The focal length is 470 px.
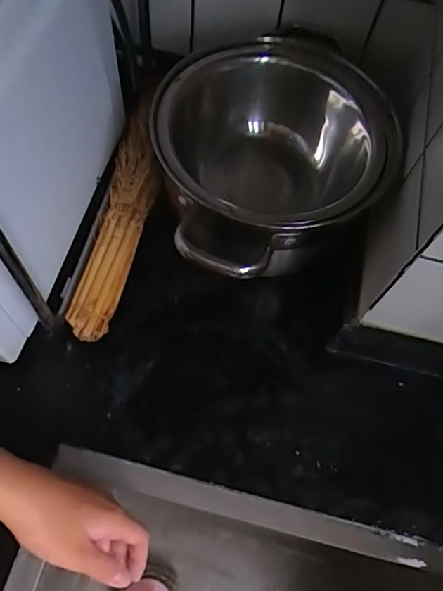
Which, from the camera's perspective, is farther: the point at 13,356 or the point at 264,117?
the point at 264,117

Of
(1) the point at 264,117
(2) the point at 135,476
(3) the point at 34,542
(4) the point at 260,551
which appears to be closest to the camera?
(3) the point at 34,542

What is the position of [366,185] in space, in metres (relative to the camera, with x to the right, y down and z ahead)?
(0.133, -0.101, 0.433)

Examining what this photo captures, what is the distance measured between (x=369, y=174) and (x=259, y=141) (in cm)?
13.9

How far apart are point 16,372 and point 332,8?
0.50m

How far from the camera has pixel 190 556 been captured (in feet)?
1.90

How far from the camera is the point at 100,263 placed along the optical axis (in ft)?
1.53

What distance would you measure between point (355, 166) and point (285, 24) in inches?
8.21

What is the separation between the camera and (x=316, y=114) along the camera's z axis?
474 millimetres

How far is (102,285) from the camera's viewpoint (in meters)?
0.46

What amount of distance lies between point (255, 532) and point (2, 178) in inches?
19.66

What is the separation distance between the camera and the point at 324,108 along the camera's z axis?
458 mm

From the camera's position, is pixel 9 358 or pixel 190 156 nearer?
pixel 9 358

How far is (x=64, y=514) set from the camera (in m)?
0.33

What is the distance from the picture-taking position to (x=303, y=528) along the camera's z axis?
42.5 centimetres

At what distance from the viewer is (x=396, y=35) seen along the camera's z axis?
1.689 ft

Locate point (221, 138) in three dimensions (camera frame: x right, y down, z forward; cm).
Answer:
(0.0, -17.3, 51.9)

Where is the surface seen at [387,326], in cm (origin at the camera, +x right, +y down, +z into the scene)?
(15.5, 2.9, 44.2)

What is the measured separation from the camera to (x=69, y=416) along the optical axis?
0.44 metres

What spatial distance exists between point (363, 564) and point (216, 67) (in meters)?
0.60

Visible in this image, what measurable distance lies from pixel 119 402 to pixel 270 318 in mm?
181

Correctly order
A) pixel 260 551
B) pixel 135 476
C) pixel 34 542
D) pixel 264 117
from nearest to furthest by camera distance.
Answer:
1. pixel 34 542
2. pixel 135 476
3. pixel 264 117
4. pixel 260 551
